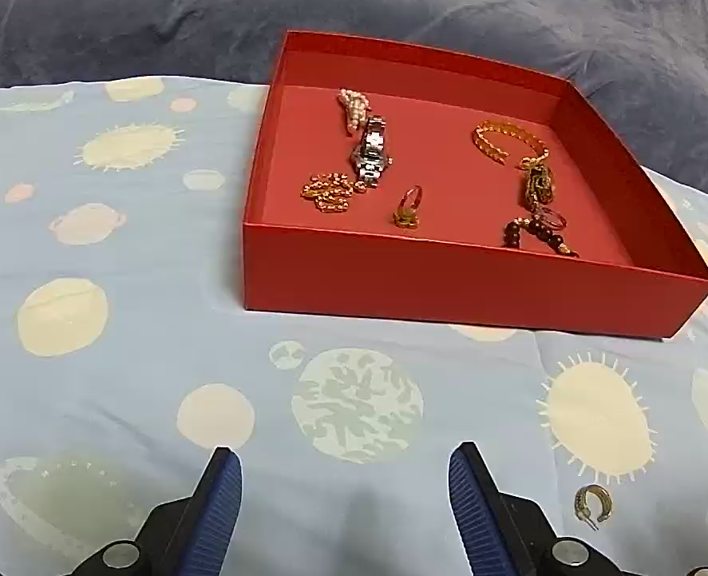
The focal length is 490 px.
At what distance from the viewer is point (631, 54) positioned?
0.760 meters

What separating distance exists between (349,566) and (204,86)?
0.349m

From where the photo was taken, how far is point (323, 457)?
0.174 meters

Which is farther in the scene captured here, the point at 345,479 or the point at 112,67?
the point at 112,67

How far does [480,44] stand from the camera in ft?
2.352

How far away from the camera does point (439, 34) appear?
0.709m

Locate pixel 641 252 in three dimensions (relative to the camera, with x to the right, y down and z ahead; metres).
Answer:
(0.184, -0.027, 0.279)

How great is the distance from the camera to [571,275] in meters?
0.205

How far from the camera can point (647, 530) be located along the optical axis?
0.555 ft

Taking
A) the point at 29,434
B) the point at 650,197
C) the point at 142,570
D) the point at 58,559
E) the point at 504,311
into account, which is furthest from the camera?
the point at 650,197

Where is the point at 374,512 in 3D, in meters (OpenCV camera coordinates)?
(0.008, 0.079, 0.163)

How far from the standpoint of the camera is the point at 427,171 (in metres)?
0.315

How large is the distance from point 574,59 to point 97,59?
0.803 meters

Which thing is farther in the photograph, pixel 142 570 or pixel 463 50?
pixel 463 50

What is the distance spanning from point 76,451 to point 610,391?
24.0 cm

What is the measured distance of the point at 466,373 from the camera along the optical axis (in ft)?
0.693

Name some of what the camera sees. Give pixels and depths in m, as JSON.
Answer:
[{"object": "earring", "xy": [593, 505], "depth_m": 0.176}]

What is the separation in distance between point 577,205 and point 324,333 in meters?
0.218
